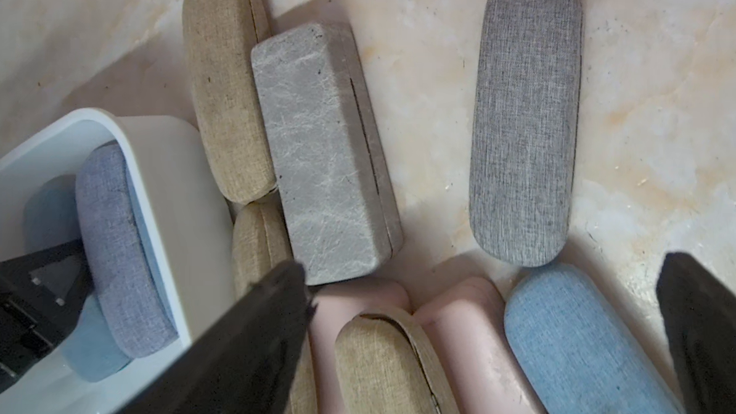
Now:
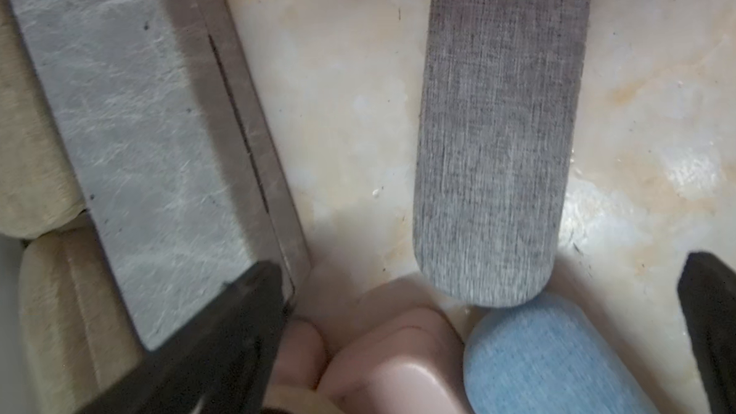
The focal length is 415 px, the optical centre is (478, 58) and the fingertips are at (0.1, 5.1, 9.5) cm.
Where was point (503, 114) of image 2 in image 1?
[523, 122]
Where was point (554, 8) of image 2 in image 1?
[552, 53]
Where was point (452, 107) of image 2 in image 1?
[491, 118]
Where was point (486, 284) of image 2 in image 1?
[516, 245]
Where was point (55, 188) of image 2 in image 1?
[261, 170]
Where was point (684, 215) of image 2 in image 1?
[673, 211]
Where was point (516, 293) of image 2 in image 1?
[538, 253]
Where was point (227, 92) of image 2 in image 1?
[358, 113]
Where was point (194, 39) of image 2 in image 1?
[343, 79]
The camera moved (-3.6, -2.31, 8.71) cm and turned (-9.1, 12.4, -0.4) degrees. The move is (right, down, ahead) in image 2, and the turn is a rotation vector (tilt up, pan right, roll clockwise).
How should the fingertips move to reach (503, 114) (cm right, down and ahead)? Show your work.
In image 1: (523, 122)
Lens distortion: small
With the camera's turn undone = (523, 122) rotated by (9.1, -12.4, 0.4) degrees = (432, 55)
Shift in x = 432 − 503 = -71 px
Pixels from centre = 432 − 478 = -46 px
Depth = (focal length × move right − pixels from centre × move ahead) ÷ shift = (415 × (-3.6) − (-46) × 8.71) ÷ (-71) = (-1494 − (-400.66)) ÷ (-71) = -1093.34 ÷ (-71) = 15.4 cm
Right of the camera = (x − centre x) × depth ÷ focal length = (503 − 478) × 15.4 ÷ 415 = 0.9 cm
Down from the camera = (y − centre y) × depth ÷ focal length = (114 − 58) × 15.4 ÷ 415 = 2.1 cm
From the fingertips = (right, down, depth) − fingertips = (0.9, 2.1, 15.4) − (0.1, 5.1, 9.5) = (0.8, -3.0, 5.9) cm
Is that point where the fingertips would close? no
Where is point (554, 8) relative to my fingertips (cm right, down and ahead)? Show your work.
In image 1: (552, 53)
Lens distortion: small
With the camera's turn undone = (552, 53) rotated by (9.1, -12.4, 0.4) degrees = (462, -13)
Shift in x = 462 − 554 = -92 px
Pixels from centre = 462 − 478 = -16 px
Depth = (focal length × move right − pixels from centre × move ahead) ÷ shift = (415 × (-3.6) − (-16) × 8.71) ÷ (-92) = (-1494 − (-139.36)) ÷ (-92) = -1354.64 ÷ (-92) = 14.7 cm
Right of the camera ≈ 2.7 cm
Down from the camera ≈ -1.6 cm
From the fingertips = (right, down, depth) − fingertips = (2.7, -1.6, 14.7) − (0.1, 5.1, 9.5) = (2.6, -6.7, 5.2) cm
Is that point where the fingertips would close? no
